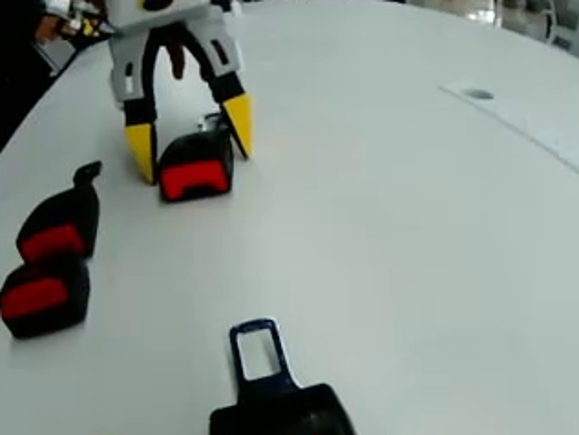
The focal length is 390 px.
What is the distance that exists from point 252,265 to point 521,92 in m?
0.443

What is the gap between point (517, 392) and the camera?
13.3 centimetres

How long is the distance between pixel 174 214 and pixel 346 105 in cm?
22.1

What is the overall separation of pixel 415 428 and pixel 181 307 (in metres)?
0.126

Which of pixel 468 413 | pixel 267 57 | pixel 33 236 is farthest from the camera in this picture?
pixel 267 57

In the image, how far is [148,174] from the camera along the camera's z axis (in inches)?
11.20

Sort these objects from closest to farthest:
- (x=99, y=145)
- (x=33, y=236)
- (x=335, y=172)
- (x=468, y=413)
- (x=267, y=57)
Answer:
(x=468, y=413) < (x=33, y=236) < (x=335, y=172) < (x=99, y=145) < (x=267, y=57)

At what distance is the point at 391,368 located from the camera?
0.151m

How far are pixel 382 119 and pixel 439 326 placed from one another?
23.3 centimetres

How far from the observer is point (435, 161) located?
0.284m

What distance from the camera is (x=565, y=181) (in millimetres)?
259

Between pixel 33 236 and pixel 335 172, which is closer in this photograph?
pixel 33 236

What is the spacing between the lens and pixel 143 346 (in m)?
0.170

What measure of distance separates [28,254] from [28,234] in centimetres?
1.3

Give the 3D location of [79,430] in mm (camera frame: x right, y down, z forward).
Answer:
(-92, 91, 133)

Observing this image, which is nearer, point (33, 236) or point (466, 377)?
point (466, 377)

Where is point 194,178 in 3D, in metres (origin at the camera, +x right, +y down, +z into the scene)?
(-0.063, -0.027, 0.253)

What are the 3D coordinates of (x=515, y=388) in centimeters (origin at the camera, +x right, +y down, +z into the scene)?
(10.0, 6.8, 13.4)

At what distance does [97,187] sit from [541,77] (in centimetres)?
64.4

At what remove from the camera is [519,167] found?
276mm

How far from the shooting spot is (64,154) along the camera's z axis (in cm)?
38.8

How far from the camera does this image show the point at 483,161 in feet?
0.927
